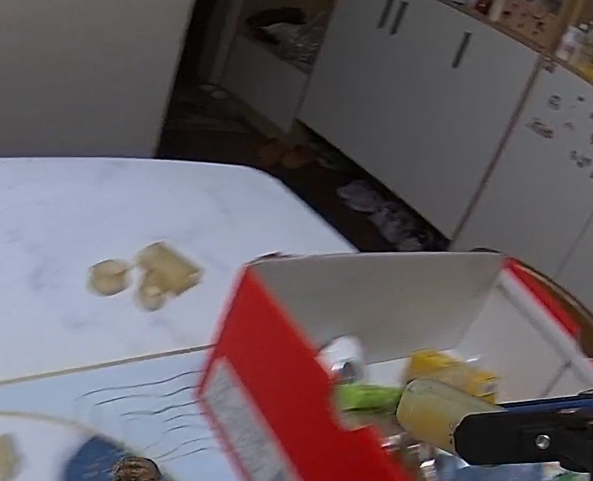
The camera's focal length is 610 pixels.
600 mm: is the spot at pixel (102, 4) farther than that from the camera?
yes
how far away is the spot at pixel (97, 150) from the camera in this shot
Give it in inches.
55.3 in
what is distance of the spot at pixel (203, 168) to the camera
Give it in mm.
694 mm
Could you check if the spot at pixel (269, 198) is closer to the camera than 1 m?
yes
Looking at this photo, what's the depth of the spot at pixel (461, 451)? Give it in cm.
19.1 cm
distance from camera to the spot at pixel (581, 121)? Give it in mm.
1850 mm
